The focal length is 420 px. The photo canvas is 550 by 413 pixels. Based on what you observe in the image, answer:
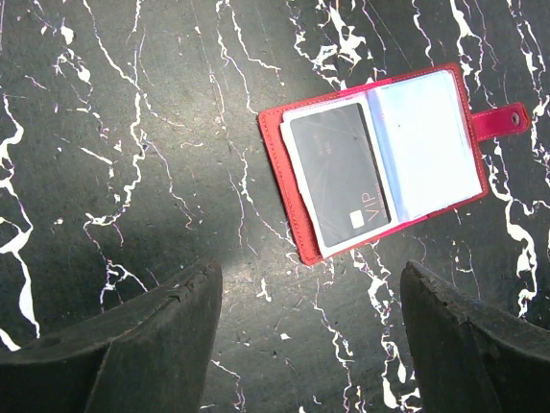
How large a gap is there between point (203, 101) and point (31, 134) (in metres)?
0.094

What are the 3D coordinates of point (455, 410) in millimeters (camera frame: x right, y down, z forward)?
(40, 45, 86)

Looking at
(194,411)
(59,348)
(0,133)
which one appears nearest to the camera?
(59,348)

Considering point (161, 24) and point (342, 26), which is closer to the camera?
point (161, 24)

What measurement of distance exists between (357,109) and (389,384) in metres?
0.200

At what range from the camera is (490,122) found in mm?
303

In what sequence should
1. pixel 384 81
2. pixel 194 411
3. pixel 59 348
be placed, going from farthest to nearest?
1. pixel 384 81
2. pixel 194 411
3. pixel 59 348

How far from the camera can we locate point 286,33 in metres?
0.269

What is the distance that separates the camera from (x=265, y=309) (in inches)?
10.69

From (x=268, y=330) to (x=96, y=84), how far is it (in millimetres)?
180

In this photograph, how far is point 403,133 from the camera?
0.283 meters

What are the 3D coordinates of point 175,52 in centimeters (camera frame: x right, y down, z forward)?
(-5.8, -9.0, 25.2)

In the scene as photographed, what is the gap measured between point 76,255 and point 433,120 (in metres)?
0.245

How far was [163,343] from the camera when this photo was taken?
9.5 centimetres

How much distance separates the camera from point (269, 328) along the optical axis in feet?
0.894

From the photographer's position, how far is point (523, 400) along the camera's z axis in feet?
0.188

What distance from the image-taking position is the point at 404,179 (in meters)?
0.285

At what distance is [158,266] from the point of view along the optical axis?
0.254 metres

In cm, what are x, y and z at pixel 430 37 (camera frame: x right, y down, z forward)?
(11.4, -12.3, 29.6)

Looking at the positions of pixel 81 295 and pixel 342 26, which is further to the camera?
pixel 342 26

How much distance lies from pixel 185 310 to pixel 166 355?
15 mm

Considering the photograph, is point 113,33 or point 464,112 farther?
point 464,112

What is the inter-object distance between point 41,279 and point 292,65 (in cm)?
19.3
